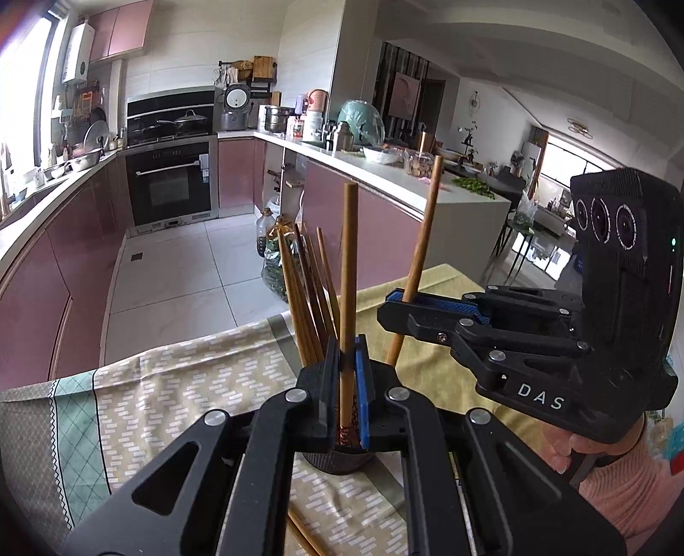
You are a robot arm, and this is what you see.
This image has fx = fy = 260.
The z-distance from the camera to the spot at x=324, y=490 is 19.3cm.
The z-distance from the camera to the spot at x=258, y=343 is 32.9cm.
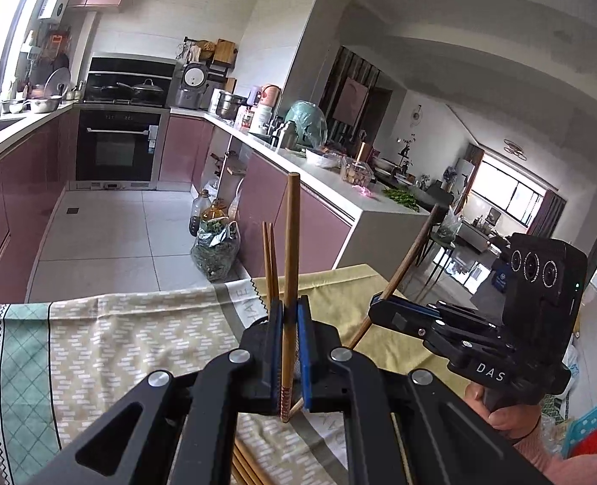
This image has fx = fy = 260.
The z-distance from the camera to the spot at x=148, y=340 is 29.0cm.
The z-distance from the camera to the spot at x=201, y=385 is 6.5cm.
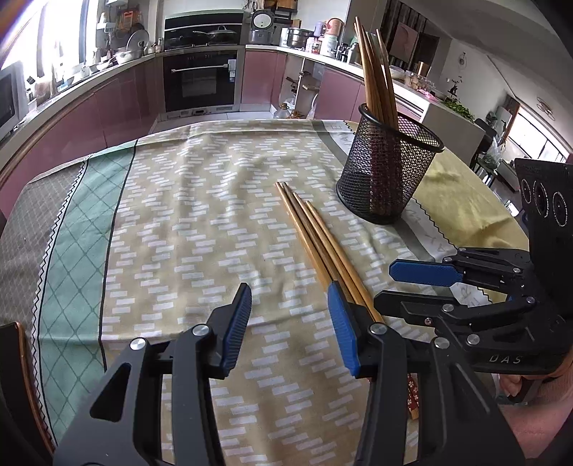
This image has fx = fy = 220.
The z-distance from the camera to the spot at x=261, y=274 is 16.0cm.
The z-distance from the camera to the spot at x=233, y=261 is 16.2cm.
